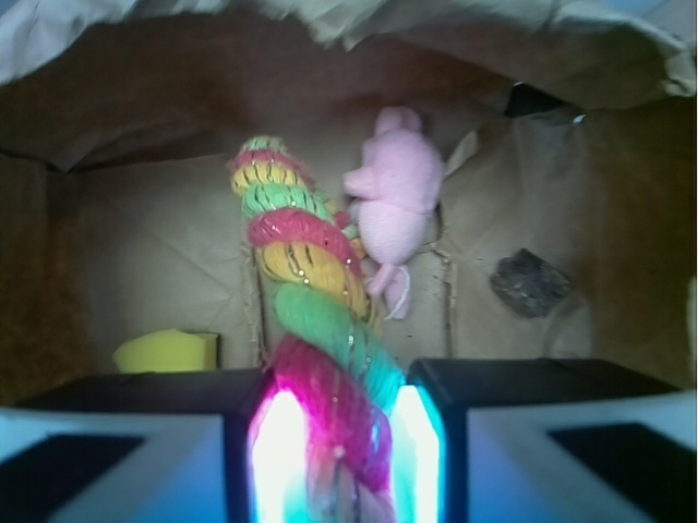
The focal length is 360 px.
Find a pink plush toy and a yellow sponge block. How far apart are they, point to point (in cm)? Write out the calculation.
Pink plush toy: at (395, 196), depth ~ 16.8 cm
Yellow sponge block: at (167, 351), depth ~ 17.9 cm
Offset across the image ~ 13.6 cm
Depth offset = 17.9 - 16.8 = 1.1 cm
Total distance = sqrt(offset across the image**2 + depth offset**2) = sqrt(13.6**2 + 1.1**2) = 13.6 cm
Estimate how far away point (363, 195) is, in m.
0.173
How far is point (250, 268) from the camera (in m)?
0.188
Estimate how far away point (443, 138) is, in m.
0.191
